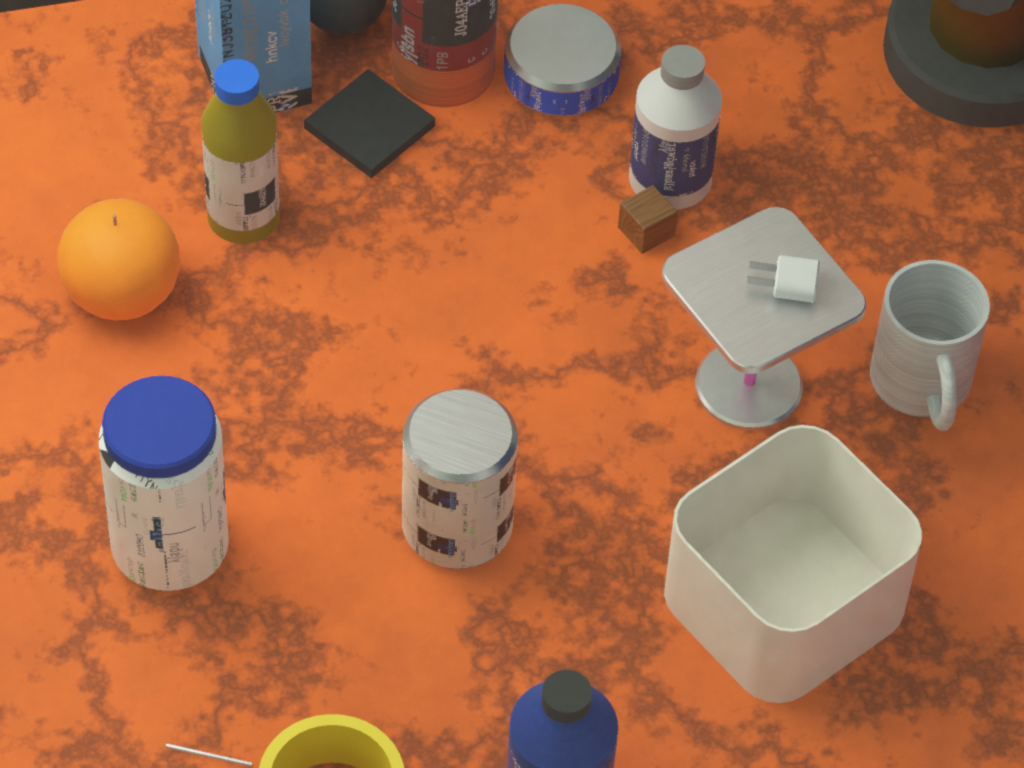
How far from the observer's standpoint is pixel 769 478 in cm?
228.3

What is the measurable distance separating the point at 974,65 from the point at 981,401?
0.277 meters

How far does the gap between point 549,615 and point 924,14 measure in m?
0.574

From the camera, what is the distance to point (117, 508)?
2.199 metres

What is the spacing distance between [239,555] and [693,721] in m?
0.321

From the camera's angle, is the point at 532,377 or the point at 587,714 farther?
the point at 532,377

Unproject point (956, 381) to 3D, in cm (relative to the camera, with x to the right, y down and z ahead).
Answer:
(30.2, -0.2, 233.9)

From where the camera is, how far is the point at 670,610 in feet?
7.439

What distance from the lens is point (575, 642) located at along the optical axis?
2251mm

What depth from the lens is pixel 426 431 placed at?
2211 millimetres

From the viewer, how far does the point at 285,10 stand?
2.417 meters

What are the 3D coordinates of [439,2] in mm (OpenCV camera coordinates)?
(-51, -268, 2419)

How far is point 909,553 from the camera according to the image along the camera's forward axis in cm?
223.5

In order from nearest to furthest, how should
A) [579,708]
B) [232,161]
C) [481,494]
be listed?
[579,708]
[481,494]
[232,161]

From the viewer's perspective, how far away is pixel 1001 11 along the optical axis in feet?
7.897

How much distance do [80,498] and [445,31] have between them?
42.9 centimetres
